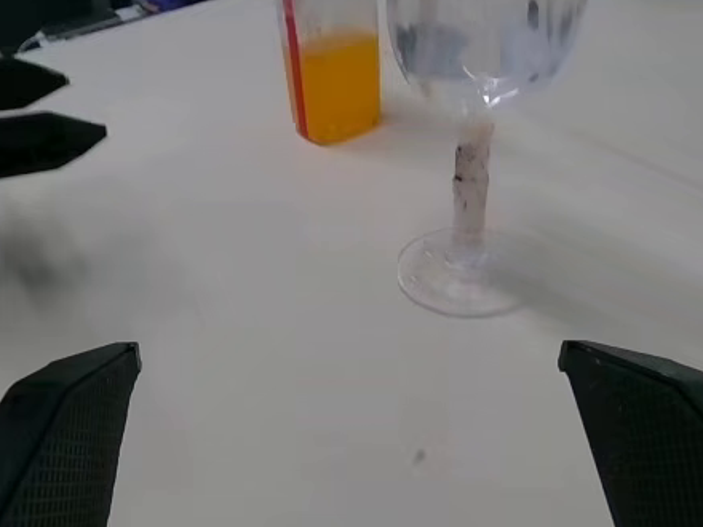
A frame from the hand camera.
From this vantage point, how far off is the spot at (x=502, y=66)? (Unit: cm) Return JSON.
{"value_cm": 21.4}
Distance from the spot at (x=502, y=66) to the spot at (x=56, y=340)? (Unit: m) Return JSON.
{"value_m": 0.231}
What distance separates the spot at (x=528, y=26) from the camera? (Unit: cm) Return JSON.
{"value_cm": 20.8}
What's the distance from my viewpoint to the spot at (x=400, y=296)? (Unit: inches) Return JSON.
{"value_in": 11.7}
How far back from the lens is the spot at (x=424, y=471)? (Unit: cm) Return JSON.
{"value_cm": 22.3}
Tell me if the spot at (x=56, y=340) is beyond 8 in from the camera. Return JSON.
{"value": true}
